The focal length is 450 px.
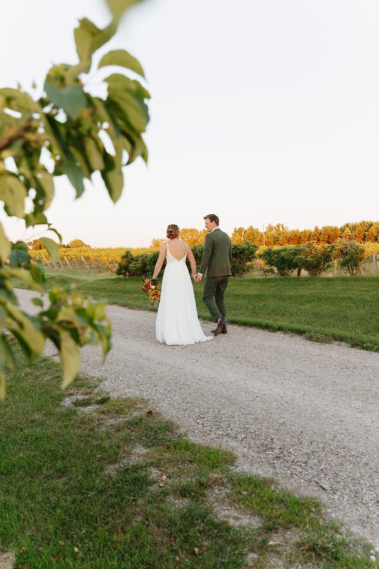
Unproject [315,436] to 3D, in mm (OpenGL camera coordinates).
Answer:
(1282, -1545, -4556)

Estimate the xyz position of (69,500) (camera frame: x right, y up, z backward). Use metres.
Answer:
(-0.91, -1.63, -3.37)

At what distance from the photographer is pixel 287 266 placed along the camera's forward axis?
22.3m

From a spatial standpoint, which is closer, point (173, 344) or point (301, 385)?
point (301, 385)

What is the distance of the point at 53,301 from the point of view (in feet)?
3.18

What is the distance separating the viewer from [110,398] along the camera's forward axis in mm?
5923

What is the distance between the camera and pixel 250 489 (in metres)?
3.46

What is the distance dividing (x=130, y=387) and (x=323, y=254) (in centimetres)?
1631

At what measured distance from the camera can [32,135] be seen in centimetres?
88

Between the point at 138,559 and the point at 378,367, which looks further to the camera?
the point at 378,367

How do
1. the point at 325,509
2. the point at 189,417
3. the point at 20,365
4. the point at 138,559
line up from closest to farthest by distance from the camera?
the point at 138,559, the point at 325,509, the point at 189,417, the point at 20,365

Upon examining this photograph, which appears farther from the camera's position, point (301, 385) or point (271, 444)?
point (301, 385)

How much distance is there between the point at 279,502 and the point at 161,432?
1715mm

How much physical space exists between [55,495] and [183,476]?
1012mm

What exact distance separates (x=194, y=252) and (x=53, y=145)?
27.7 meters

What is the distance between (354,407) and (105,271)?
1927 inches

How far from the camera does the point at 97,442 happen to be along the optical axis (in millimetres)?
4506

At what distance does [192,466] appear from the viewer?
12.7 feet

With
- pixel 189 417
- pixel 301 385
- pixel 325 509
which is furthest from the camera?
pixel 301 385

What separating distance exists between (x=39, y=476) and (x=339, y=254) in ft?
63.1

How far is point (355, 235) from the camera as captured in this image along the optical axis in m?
50.3

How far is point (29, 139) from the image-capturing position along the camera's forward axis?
91 centimetres

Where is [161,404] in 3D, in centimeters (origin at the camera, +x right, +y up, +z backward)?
(-35, -152, -567)
